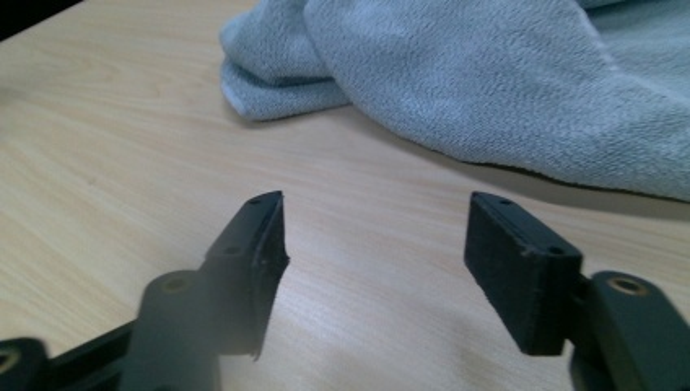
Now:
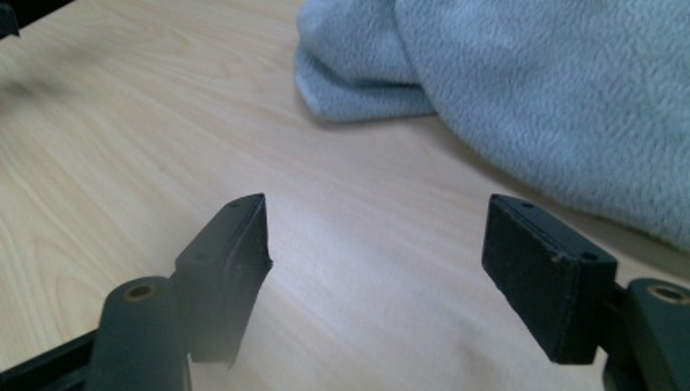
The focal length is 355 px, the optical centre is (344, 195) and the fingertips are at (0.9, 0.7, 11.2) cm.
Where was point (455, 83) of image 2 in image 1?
[358, 69]
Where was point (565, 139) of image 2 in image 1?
[454, 103]
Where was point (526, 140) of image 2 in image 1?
[424, 109]
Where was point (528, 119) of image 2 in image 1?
[424, 93]
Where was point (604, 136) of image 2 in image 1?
[481, 94]
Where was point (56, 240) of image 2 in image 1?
out of view
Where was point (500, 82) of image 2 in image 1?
[397, 64]
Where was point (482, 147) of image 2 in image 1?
[388, 120]
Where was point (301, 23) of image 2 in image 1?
[223, 37]
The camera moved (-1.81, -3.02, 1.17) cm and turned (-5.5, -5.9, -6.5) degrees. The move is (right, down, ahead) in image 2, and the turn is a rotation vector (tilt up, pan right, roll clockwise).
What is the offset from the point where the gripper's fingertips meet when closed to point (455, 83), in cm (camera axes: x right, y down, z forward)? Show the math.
Same point in image 1: (358, 69)
Lens distortion: small
Corrected for the turn = (358, 69) rotated by (5.5, 5.9, 6.5) degrees = (413, 32)
Shift in y = 32 - 83 = -51 px
Pixels from centre = 32 - 195 = -163 px
Depth = (focal length * move down - pixels from centre * move ahead) / shift = (355 * (-3.02) - (-163) * 1.17) / (-51) = (-1072.1 - (-190.71)) / (-51) = -881.39 / (-51) = 17.3 cm
Right of the camera = (x - centre x) * depth / focal length = (455 - 344) * 17.3 / 355 = 5.4 cm
Down from the camera = (y - centre y) * depth / focal length = (83 - 195) * 17.3 / 355 = -5.5 cm
From the fingertips = (right, down, depth) - fingertips = (5.4, -5.5, 17.3) - (0.9, 0.7, 11.2) = (4.5, -6.2, 6.1) cm
Would the fingertips close on that exact spot? no
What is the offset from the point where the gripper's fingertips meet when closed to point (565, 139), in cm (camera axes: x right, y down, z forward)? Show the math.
Same point in image 1: (454, 103)
Lens distortion: small
Corrected for the turn = (454, 103) rotated by (5.5, 5.9, 6.5) degrees = (512, 77)
Shift in y = 77 - 139 = -62 px
Pixels from centre = 77 - 195 = -118 px
Depth = (focal length * move down - pixels from centre * move ahead) / shift = (355 * (-3.02) - (-118) * 1.17) / (-62) = (-1072.1 - (-138.06)) / (-62) = -934.04 / (-62) = 15.1 cm
Right of the camera = (x - centre x) * depth / focal length = (565 - 344) * 15.1 / 355 = 9.4 cm
Down from the camera = (y - centre y) * depth / focal length = (139 - 195) * 15.1 / 355 = -2.4 cm
From the fingertips = (right, down, depth) - fingertips = (9.4, -2.4, 15.1) - (0.9, 0.7, 11.2) = (8.5, -3.1, 3.9) cm
Would the fingertips close on that exact spot? no
